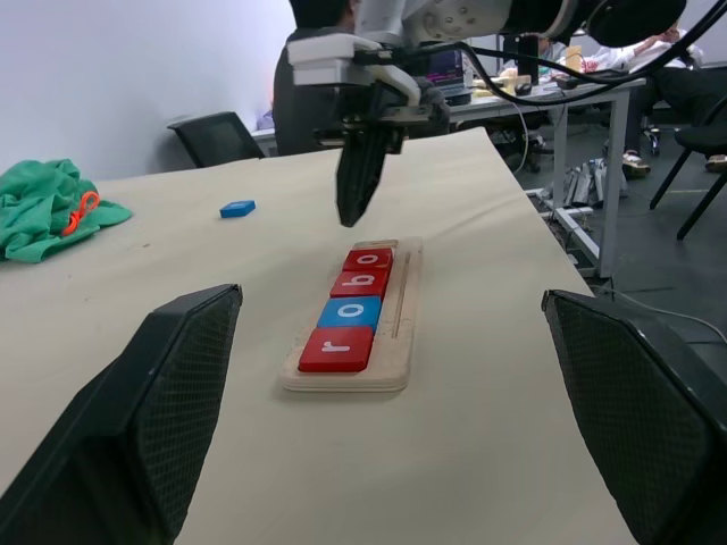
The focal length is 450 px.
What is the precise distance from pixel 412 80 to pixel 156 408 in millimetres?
282

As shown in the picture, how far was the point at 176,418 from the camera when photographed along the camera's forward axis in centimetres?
6.6

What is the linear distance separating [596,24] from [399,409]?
0.29 meters

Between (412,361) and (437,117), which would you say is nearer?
(412,361)

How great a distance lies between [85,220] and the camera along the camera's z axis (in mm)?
523

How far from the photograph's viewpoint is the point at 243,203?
50.6 cm

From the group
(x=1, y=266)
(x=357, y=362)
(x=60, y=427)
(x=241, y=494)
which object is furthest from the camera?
(x=1, y=266)

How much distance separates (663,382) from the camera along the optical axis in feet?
0.20

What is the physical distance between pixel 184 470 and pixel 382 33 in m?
0.29

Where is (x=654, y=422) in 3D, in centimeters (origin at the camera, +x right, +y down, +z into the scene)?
(4.1, 2.1, 6.3)

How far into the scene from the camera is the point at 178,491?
0.07m

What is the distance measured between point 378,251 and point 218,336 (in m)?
0.23

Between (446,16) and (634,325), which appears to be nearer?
(634,325)

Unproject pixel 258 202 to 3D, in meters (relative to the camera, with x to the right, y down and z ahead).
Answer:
(-0.128, -0.087, 0.540)

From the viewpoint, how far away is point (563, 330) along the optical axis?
0.09m

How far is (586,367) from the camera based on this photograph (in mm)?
82

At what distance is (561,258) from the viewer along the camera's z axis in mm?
286

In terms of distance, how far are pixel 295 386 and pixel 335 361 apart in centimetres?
2.2

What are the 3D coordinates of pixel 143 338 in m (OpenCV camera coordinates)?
(-0.034, 0.010, 0.068)

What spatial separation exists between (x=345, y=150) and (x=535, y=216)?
16.3 cm

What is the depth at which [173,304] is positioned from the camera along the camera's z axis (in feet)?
0.27

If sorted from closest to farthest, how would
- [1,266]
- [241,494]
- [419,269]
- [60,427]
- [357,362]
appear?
[60,427] → [241,494] → [357,362] → [419,269] → [1,266]

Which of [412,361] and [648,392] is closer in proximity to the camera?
[648,392]
